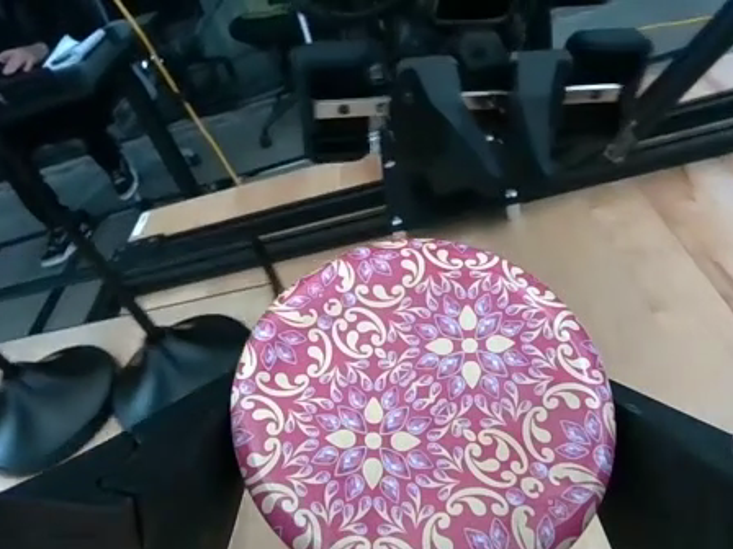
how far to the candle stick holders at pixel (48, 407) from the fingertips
Roughly 0.194 m
